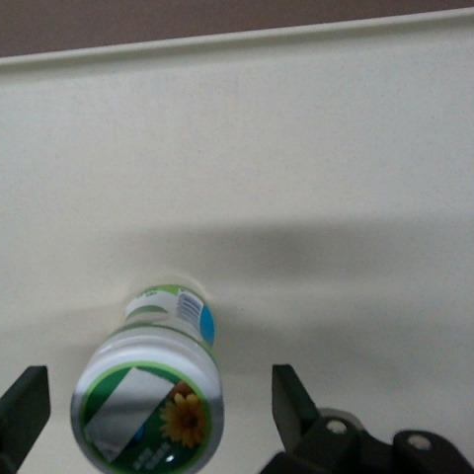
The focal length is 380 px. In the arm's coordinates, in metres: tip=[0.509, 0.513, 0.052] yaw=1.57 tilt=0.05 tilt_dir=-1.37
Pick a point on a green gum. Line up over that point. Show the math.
Green gum: pixel (151, 400)
Where the gripper would land: (162, 368)
Gap right in the picture ≈ 0.000 m
Gap up in the picture ≈ 0.001 m
Picture right, in the arm's axes = (cos(yaw), sin(yaw)) = (cos(1.57), sin(1.57)) = (0.001, 1.000)
Picture up, in the arm's axes = (-sin(yaw), cos(yaw)) = (-1.000, 0.001)
Move = gap right · picture right + gap up · picture up = 0.000 · (0.001, 1.000) + 0.001 · (-1.000, 0.001) = (-0.001, 0.000) m
Target = tip + move = (0.509, 0.513) + (-0.001, 0.000) = (0.508, 0.513) m
Length of the move = √((-0.001)² + 0.000²) = 0.001 m
Lined up before the move (within 0.02 m)? 0.001 < 0.02, so yes
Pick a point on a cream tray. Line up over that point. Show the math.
Cream tray: pixel (262, 147)
Where the gripper would land: (162, 368)
Gap right in the picture ≈ 0.048 m
Gap up in the picture ≈ 0.092 m
Picture right, in the arm's axes = (cos(yaw), sin(yaw)) = (cos(1.57), sin(1.57)) = (0.001, 1.000)
Picture up, in the arm's axes = (-sin(yaw), cos(yaw)) = (-1.000, 0.001)
Move = gap right · picture right + gap up · picture up = 0.048 · (0.001, 1.000) + 0.092 · (-1.000, 0.001) = (-0.092, 0.048) m
Target = tip + move = (0.509, 0.513) + (-0.092, 0.048) = (0.417, 0.561) m
Length of the move = √((-0.092)² + 0.048²) = 0.104 m
Lined up before the move (within 0.02 m)? 0.104 ≥ 0.02, so no
